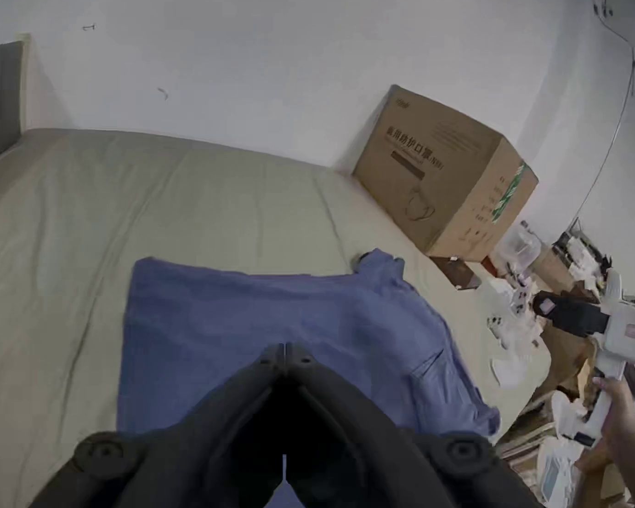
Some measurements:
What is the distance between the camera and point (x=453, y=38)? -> 89.5 cm
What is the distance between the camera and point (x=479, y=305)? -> 79.2 cm
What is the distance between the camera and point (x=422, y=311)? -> 61.5 cm
